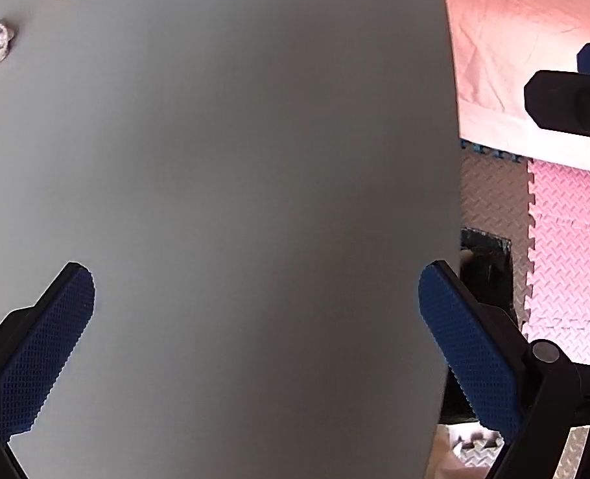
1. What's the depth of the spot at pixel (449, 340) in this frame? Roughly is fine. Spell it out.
ninety-six millimetres
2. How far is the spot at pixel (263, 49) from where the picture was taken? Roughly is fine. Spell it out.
one hundred ninety-one millimetres
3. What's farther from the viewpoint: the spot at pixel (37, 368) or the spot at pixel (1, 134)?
the spot at pixel (1, 134)
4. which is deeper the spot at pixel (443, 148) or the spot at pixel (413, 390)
the spot at pixel (443, 148)
